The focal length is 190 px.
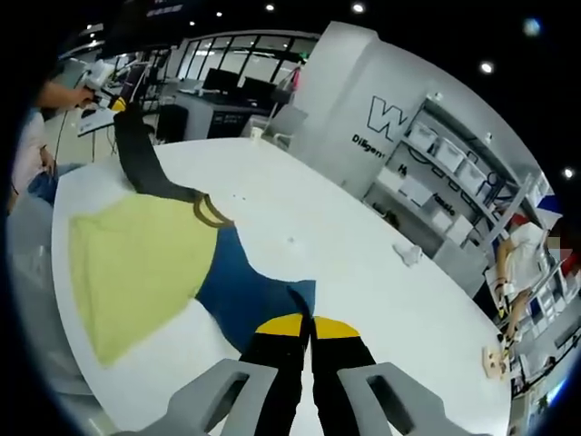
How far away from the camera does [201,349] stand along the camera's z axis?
22.8cm

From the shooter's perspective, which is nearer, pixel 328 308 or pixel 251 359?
pixel 251 359

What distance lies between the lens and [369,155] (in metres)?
2.340

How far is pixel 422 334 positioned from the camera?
43.1cm

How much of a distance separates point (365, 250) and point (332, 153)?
224.4 centimetres

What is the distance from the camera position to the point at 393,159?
218.3 centimetres

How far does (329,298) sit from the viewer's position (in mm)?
424

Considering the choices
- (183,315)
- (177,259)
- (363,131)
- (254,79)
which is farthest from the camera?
(254,79)

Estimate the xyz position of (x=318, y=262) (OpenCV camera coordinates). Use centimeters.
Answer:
(4.5, 9.4, 50.3)

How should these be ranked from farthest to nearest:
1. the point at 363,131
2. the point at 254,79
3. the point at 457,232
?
the point at 254,79
the point at 363,131
the point at 457,232

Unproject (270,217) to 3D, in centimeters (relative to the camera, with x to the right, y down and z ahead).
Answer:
(-9.1, -2.7, 55.9)

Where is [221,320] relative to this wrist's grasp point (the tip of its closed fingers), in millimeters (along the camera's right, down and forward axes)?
(-147, 103, 151)

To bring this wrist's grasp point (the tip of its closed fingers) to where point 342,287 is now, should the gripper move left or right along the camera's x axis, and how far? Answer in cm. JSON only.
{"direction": "right", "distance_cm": 9.5}

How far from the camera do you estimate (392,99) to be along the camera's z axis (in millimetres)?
1894

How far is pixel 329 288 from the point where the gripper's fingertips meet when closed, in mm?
339

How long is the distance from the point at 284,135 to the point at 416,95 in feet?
5.972

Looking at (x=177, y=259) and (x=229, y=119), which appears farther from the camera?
(x=229, y=119)

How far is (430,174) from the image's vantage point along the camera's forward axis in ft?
6.571

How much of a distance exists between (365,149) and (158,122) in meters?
2.985

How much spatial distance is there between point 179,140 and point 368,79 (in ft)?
9.034

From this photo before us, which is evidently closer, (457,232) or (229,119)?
(457,232)

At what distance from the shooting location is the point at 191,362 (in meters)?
0.202

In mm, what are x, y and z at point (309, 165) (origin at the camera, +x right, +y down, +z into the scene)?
(120, -909, 2768)

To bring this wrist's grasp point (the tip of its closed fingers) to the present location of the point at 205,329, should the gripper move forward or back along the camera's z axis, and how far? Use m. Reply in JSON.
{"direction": "forward", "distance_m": 0.130}

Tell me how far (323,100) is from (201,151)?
6.768 ft

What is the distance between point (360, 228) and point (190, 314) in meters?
0.666

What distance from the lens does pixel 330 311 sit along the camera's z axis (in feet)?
1.301
